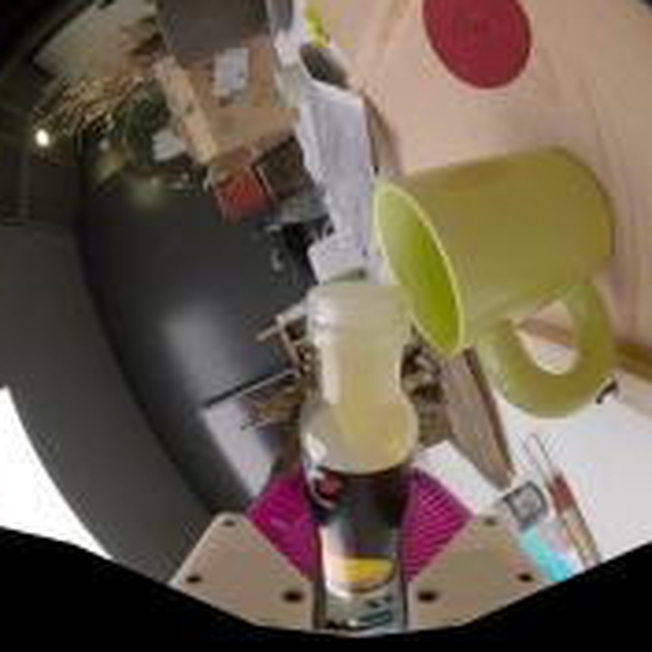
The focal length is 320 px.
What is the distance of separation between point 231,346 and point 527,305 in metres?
2.401

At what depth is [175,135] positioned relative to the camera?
1.780 m

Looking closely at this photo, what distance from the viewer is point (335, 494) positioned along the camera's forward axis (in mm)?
108

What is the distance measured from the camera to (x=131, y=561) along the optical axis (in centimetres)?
127.2

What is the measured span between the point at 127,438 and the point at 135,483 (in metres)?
0.367

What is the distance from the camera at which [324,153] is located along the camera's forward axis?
1.811 feet

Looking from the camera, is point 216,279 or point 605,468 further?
point 216,279

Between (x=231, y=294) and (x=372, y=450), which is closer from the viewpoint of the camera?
(x=372, y=450)

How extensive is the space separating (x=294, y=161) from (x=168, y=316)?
58.75 inches

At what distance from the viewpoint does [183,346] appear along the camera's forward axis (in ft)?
7.747

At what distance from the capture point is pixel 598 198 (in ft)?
0.303

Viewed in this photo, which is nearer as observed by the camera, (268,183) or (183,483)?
(268,183)

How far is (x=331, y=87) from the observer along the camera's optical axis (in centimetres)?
29.7

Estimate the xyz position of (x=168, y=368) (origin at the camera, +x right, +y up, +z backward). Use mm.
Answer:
(-1283, -324, -2383)

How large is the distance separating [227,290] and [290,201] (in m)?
1.643

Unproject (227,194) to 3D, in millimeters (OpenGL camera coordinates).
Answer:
(-624, 815, -1831)

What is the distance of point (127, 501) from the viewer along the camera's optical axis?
1648mm

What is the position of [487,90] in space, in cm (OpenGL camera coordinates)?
(8.8, 14.0, -13.1)

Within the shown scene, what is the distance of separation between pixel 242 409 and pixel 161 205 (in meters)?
1.751

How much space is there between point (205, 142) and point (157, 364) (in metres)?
2.165

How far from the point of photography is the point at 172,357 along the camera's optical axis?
237.3 cm

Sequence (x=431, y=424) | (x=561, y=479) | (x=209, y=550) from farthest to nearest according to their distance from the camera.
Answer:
1. (x=431, y=424)
2. (x=561, y=479)
3. (x=209, y=550)

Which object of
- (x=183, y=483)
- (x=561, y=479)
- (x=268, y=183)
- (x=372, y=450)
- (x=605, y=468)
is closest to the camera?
(x=372, y=450)
